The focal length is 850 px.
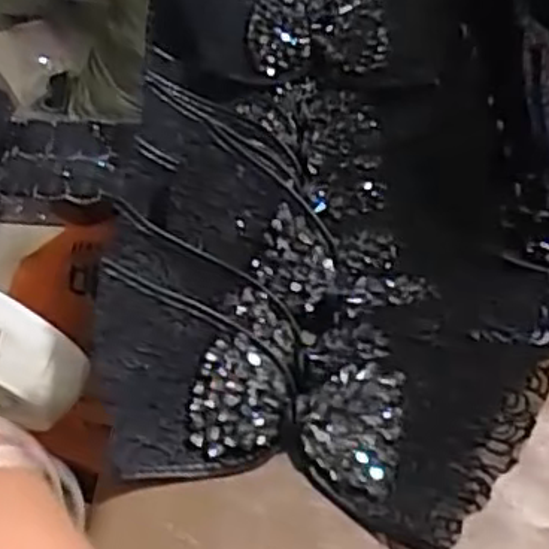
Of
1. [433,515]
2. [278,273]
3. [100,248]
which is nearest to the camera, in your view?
[433,515]

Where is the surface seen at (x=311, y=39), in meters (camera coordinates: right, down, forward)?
(0.024, -0.152, 0.542)

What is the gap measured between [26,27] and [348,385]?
1416 mm

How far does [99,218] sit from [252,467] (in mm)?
908

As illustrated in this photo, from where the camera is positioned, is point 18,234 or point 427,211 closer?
point 427,211

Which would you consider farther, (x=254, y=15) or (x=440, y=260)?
(x=254, y=15)

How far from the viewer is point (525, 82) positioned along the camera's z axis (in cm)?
45.5

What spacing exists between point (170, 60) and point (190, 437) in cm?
24.1

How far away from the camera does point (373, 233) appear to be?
46.3 centimetres

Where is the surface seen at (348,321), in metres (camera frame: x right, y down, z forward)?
(0.035, 0.022, 0.433)

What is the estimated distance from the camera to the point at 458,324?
421 millimetres

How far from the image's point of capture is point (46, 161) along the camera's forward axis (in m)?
1.401

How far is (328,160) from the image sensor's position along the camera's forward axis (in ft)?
1.652

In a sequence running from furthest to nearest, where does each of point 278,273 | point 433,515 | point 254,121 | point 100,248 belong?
1. point 100,248
2. point 254,121
3. point 278,273
4. point 433,515

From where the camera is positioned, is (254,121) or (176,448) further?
(254,121)

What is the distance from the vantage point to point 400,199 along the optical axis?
475 millimetres

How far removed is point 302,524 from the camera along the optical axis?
39.9cm

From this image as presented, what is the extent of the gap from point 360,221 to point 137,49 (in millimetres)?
1030

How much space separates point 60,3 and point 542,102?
1.298m

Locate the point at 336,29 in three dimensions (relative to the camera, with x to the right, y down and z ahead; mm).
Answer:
(40, -159, 544)

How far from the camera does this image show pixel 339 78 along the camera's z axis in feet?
1.759

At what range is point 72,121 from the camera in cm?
144.8

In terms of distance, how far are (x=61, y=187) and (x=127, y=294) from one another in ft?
3.296
